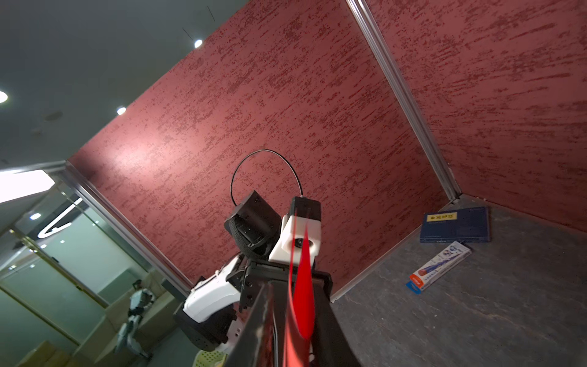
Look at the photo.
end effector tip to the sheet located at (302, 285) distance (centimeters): 2.0
